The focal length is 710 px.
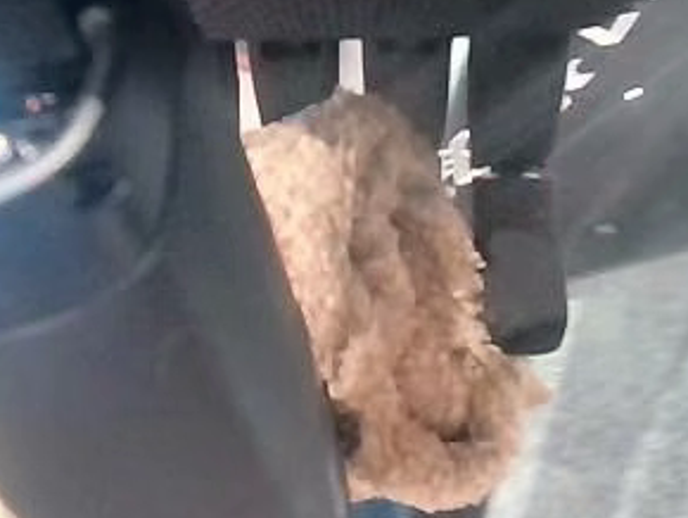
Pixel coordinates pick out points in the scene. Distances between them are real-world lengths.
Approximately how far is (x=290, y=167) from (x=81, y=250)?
0.178ft

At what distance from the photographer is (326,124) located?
0.121 metres

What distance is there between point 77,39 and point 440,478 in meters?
0.082

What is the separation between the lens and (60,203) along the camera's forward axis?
60 mm

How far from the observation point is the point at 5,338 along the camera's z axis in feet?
0.215

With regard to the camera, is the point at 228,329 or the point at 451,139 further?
the point at 451,139

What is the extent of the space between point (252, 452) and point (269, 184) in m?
0.042

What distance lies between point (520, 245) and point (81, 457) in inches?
2.91

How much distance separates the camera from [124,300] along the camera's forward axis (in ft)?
0.221

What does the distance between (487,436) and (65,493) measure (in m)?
0.064

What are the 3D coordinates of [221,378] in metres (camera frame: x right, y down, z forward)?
(-0.013, 0.013, 0.078)

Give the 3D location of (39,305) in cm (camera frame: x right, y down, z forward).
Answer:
(-2.7, 0.4, 6.4)

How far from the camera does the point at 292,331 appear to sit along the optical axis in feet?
0.287

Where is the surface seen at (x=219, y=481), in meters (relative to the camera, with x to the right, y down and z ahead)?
(-0.015, 0.026, 0.084)

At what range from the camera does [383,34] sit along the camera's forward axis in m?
0.081

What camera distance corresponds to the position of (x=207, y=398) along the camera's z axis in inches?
3.07

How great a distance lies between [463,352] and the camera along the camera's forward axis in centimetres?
11.3

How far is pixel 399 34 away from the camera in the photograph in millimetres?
81

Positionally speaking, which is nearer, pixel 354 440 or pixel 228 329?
pixel 228 329

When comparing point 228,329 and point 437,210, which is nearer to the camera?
point 228,329
